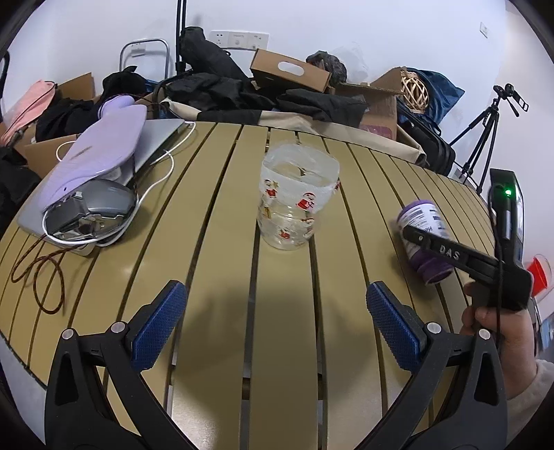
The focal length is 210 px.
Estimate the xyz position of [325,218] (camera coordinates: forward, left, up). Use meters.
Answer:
(0.267, -0.063, 0.006)

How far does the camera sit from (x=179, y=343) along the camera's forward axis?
0.143 meters

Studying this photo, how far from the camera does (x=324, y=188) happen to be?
0.164m

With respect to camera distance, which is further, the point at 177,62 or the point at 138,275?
the point at 177,62

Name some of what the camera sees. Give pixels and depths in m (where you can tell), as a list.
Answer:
- clear jar (296, 200)
- laptop (152, 138): 0.307 m
- brown cord (41, 273)

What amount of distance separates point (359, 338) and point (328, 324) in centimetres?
3.5

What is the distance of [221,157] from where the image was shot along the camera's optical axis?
12.92 inches

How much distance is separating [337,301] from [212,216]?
0.548 ft

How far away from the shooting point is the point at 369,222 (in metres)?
0.276

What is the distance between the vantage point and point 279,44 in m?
0.684

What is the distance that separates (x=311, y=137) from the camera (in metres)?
0.437

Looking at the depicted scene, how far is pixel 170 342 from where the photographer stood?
0.463 ft

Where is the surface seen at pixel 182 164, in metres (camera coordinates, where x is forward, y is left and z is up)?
(0.303, 0.146, 0.093)

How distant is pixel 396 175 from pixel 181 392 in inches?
19.66

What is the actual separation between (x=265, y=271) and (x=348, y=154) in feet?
1.058

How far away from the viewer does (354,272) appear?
8.53 inches

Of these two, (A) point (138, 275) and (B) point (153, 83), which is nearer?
(A) point (138, 275)

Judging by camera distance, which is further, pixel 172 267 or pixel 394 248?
pixel 394 248
